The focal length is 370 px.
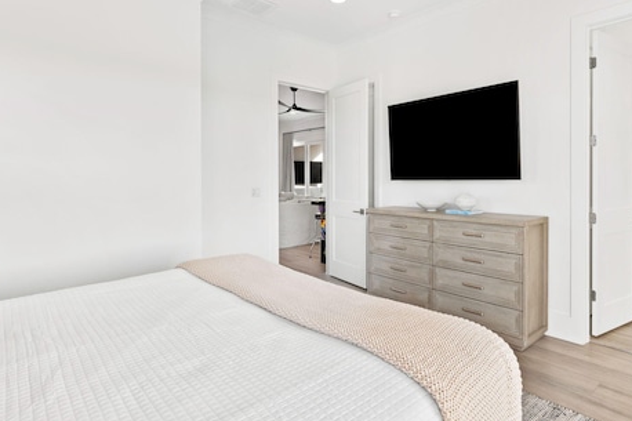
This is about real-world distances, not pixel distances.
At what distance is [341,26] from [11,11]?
2.57 metres

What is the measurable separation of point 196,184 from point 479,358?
2.57m

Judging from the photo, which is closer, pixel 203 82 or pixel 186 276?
pixel 186 276

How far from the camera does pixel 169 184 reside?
3007 mm

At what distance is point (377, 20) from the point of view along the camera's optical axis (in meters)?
3.51

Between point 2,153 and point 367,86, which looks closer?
point 2,153

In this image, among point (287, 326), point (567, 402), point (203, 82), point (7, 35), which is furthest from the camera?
point (203, 82)

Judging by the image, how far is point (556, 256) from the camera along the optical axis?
8.53ft

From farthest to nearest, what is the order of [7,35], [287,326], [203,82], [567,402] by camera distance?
[203,82]
[7,35]
[567,402]
[287,326]

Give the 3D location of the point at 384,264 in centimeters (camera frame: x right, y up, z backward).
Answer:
(65, -48, -338)

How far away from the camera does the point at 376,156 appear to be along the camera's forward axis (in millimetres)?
3982

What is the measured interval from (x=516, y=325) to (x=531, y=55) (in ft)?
6.62

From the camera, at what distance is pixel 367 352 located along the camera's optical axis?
45.9 inches

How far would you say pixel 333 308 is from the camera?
1501 mm

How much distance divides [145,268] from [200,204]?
61 cm

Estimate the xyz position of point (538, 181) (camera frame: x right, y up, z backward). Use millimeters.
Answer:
(1731, 224, -2660)

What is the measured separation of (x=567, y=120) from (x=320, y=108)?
5425 mm

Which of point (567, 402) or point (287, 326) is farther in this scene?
point (567, 402)

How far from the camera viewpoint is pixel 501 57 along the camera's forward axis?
281 cm

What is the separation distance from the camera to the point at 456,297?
281 centimetres

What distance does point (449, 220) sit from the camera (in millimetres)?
2800

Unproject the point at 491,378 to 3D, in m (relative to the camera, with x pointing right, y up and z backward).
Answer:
(0.53, -0.50, -1.09)

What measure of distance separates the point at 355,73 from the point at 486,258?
260 cm
